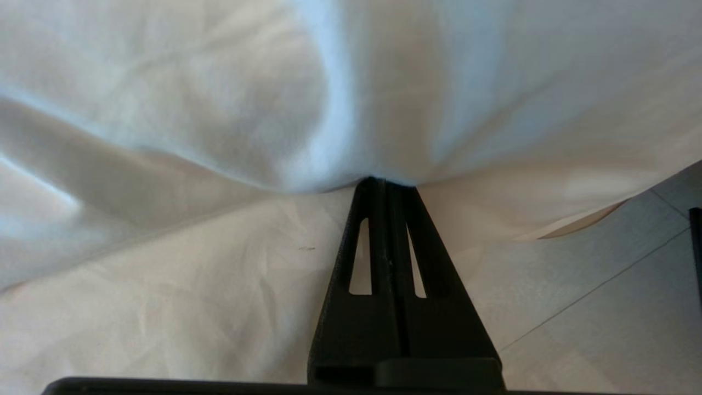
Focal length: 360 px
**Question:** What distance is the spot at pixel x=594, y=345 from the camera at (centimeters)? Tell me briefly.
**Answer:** 53.5 centimeters or so.

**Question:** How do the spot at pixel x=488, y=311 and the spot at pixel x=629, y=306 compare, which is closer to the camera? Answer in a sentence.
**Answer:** It looks like the spot at pixel x=629, y=306 is nearer.

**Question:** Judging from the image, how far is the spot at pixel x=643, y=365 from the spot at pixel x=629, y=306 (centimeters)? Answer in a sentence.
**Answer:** I'd say 8.2 centimeters.

